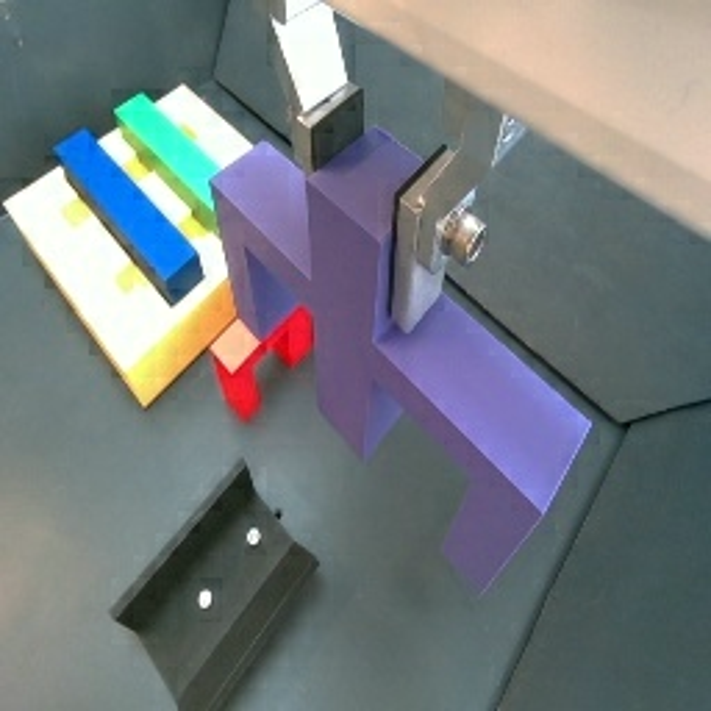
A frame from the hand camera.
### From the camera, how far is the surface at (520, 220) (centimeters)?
I'd estimate 45cm.

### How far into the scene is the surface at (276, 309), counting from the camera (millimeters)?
Close to 231mm.

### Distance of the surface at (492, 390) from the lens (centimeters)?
Depth: 14cm.

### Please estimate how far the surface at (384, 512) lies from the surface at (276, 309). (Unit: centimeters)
Around 21cm, point to point.

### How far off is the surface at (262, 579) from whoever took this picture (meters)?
Its depth is about 0.35m.

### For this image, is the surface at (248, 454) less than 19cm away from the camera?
Nope

